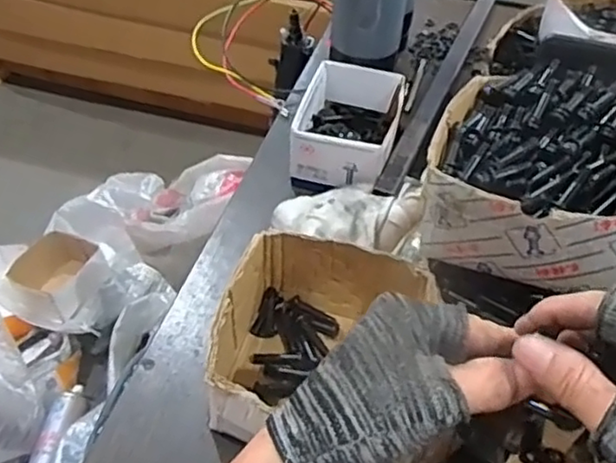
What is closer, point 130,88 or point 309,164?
point 309,164

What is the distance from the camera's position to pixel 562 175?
1.365 feet

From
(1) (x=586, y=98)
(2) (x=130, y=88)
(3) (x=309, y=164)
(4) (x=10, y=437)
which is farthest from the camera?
(2) (x=130, y=88)

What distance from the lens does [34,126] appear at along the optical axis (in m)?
1.71

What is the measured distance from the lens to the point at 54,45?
163.5cm

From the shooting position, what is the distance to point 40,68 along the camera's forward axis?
167.7 centimetres

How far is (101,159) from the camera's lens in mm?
1785

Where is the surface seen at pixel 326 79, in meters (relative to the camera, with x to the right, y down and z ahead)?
(0.018, -0.154, 0.656)

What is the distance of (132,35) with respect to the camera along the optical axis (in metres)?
1.58

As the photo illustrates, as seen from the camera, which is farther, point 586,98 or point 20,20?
point 20,20

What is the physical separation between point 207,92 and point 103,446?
131.5cm

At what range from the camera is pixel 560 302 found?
0.32 m

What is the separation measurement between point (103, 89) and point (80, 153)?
191 millimetres

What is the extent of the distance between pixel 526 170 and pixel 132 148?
4.990ft

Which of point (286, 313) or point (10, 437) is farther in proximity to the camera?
point (10, 437)

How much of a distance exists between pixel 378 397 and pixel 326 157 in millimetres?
317

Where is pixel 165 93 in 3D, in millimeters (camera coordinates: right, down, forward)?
(-369, -359, 1681)

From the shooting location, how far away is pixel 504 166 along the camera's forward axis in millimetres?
424

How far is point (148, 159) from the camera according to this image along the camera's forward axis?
1.82 meters

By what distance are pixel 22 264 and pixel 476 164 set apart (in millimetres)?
1004

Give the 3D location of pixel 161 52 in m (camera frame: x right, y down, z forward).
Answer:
(-0.361, -0.442, 1.595)

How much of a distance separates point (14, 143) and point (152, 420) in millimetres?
1425

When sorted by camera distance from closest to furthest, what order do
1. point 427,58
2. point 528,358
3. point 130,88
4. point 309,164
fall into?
point 528,358 < point 309,164 < point 427,58 < point 130,88
